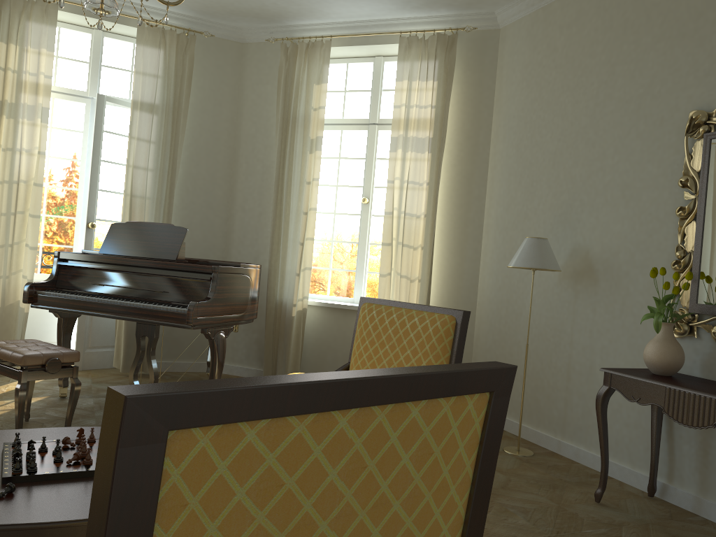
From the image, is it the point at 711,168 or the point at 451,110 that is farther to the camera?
the point at 451,110

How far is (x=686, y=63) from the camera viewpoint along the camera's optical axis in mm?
3813

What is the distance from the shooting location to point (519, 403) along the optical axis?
16.3 ft

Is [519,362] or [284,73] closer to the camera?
[519,362]

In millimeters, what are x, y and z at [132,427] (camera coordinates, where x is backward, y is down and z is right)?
(-598, 153, -217)

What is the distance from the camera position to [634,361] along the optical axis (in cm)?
400

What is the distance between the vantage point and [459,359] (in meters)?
2.54

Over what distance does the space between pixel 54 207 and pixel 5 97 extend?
1.11 meters

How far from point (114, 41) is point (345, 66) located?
2368 millimetres

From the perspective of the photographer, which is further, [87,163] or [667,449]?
[87,163]

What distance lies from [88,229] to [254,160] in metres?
1.77

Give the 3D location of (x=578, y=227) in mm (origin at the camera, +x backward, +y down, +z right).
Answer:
(-4536, -299, 1614)

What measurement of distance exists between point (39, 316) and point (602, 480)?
5.28 meters

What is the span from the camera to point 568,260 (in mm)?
4609

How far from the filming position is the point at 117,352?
19.6ft

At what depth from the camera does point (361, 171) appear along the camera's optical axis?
638 centimetres

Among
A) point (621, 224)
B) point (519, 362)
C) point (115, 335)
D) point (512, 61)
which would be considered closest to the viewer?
point (621, 224)

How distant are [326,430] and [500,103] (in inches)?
205

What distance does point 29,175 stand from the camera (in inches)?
223

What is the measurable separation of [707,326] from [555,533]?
148 centimetres

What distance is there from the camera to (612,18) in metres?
4.39

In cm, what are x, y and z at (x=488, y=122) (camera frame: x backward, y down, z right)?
(-562, -132, 118)

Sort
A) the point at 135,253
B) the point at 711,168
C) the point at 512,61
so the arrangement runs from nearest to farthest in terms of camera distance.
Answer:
1. the point at 711,168
2. the point at 135,253
3. the point at 512,61
